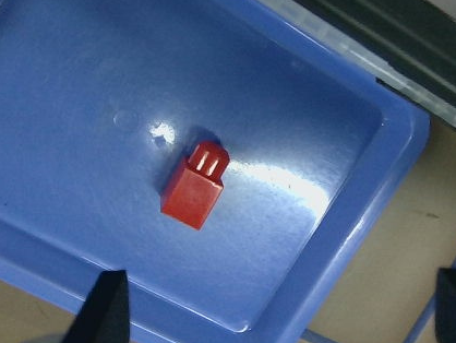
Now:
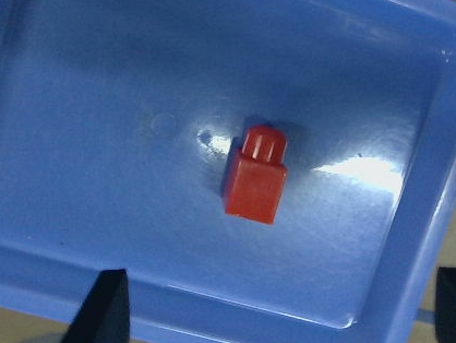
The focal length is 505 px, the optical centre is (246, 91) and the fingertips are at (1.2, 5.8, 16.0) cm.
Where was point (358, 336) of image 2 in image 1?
[249, 342]
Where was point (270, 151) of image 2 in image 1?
[212, 167]
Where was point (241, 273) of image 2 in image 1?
[161, 266]
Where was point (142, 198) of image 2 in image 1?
[89, 180]
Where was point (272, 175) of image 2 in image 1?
[209, 188]
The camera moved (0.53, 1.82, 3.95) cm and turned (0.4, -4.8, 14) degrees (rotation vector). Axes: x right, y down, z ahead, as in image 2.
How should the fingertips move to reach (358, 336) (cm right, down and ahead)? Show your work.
Match in image 1: (249, 342)
Lens distortion: small
Corrected for the turn = (249, 342) rotated by (-0.4, 4.8, -14) degrees = (353, 335)
Disparity in x = 353 - 358 = -5 px, too small to triangulate
Estimated depth ≈ 35.1 cm
Right of the camera = (x - centre x) * depth / focal length = (358 - 246) * 35.1 / 505 = 7.8 cm
Down from the camera = (y - centre y) * depth / focal length = (336 - 91) * 35.1 / 505 = 17.0 cm
Offset = (right, down, depth) - fingertips = (7.8, 17.0, 35.1) - (1.2, 5.8, 16.0) = (6.6, 11.2, 19.1) cm
If I closed now, would that point be between the fingertips? no
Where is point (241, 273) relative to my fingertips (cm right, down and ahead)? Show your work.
Match in image 1: (161, 266)
Lens distortion: small
Corrected for the turn = (161, 266) rotated by (-0.4, 4.8, -14) degrees = (248, 279)
Disparity in x = 248 - 241 = 7 px, too small to triangulate
Estimated depth ≈ 35.2 cm
Right of the camera = (x - centre x) * depth / focal length = (241 - 246) * 35.2 / 505 = -0.3 cm
Down from the camera = (y - centre y) * depth / focal length = (273 - 91) * 35.2 / 505 = 12.7 cm
Offset = (right, down, depth) - fingertips = (-0.3, 12.7, 35.2) - (1.2, 5.8, 16.0) = (-1.5, 6.9, 19.2) cm
If I closed now, would that point be between the fingertips? no
